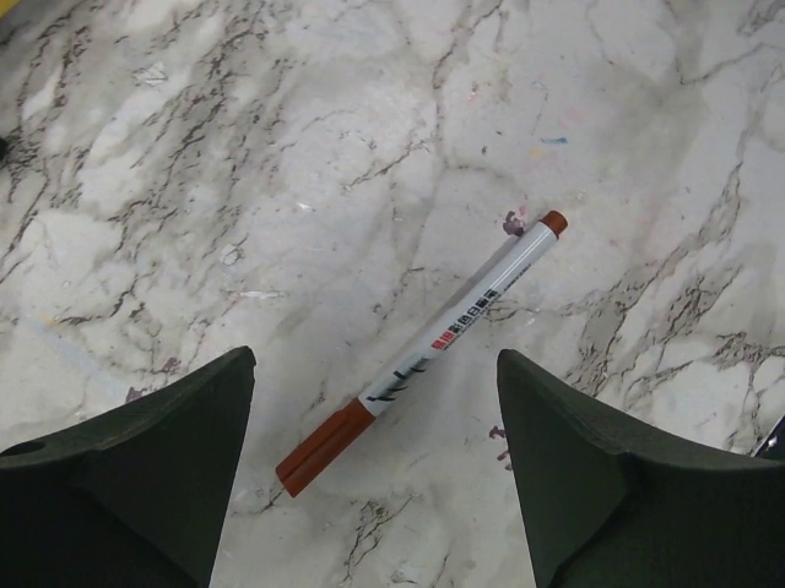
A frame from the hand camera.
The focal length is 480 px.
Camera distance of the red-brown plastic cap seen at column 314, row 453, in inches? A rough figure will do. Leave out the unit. 7
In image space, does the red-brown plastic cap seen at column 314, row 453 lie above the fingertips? no
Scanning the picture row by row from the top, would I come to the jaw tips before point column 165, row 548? yes
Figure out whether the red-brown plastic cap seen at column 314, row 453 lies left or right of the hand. left
